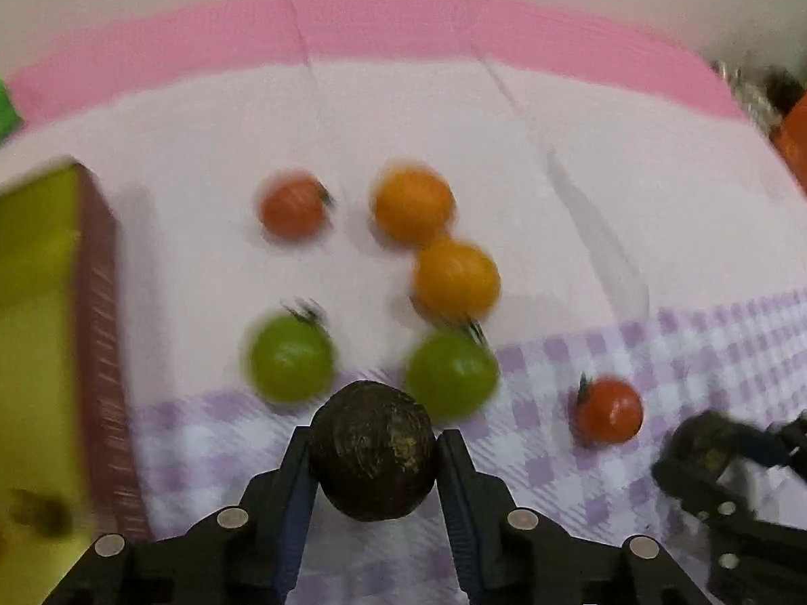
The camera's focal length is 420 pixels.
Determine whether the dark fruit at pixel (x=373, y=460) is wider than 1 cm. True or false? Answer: true
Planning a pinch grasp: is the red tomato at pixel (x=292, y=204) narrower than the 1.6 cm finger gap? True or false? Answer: false
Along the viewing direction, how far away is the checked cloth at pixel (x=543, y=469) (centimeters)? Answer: around 16.5 cm
